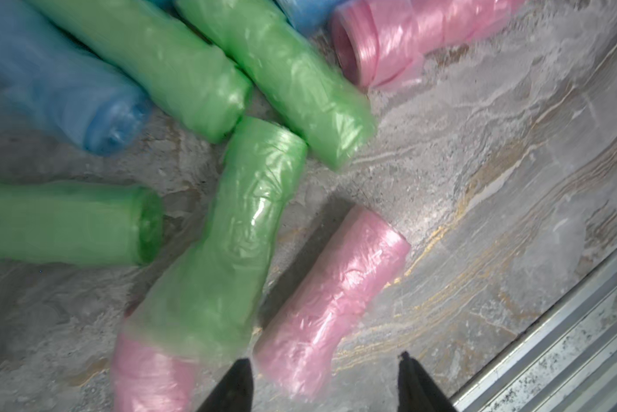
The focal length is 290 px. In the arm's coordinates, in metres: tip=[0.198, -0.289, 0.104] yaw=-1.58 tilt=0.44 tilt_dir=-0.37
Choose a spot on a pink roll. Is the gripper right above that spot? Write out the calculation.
Pink roll: pixel (359, 263)
Spot straight below the gripper: (309, 305)
Error right in the image ≈ 0.026 m
Error up in the image ≈ 0.021 m
Image right, in the arm's axes = (cos(yaw), sin(yaw)) = (cos(-1.58), sin(-1.58)) = (-0.009, -1.000)
Image up, in the arm's axes = (-sin(yaw), cos(yaw)) = (1.000, -0.009)
Move = error right · image right + error up · image up = 0.026 · (-0.009, -1.000) + 0.021 · (1.000, -0.009) = (0.021, -0.026) m
New position = tip + move = (0.198, -0.289) + (0.021, -0.026) = (0.219, -0.315) m
Distance to move = √(0.021² + (-0.026)²) = 0.033 m
Lined up (within 0.02 m)? 0.033 ≥ 0.02, so no
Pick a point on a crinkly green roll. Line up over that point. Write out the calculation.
Crinkly green roll: pixel (192, 316)
Spot straight below the gripper: (309, 305)
Error right in the image ≈ -0.056 m
Error up in the image ≈ 0.001 m
Image right, in the arm's axes = (cos(yaw), sin(yaw)) = (cos(-1.58), sin(-1.58)) = (-0.009, -1.000)
Image up, in the arm's axes = (-sin(yaw), cos(yaw)) = (1.000, -0.009)
Move = error right · image right + error up · image up = -0.056 · (-0.009, -1.000) + 0.001 · (1.000, -0.009) = (0.002, 0.056) m
New position = tip + move = (0.198, -0.289) + (0.002, 0.056) = (0.200, -0.233) m
Distance to move = √(0.002² + 0.056²) = 0.056 m
Lined up before the move (within 0.02 m)? 0.056 ≥ 0.02, so no
